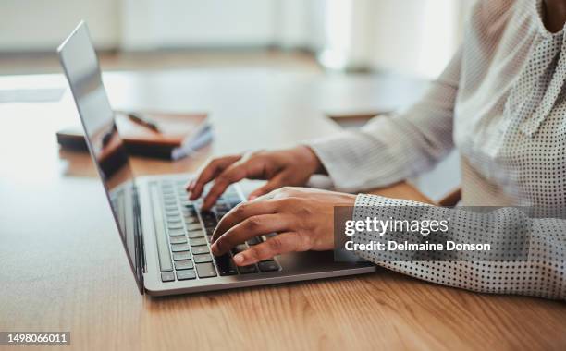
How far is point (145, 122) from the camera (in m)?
1.378
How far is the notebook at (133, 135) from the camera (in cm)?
128.9
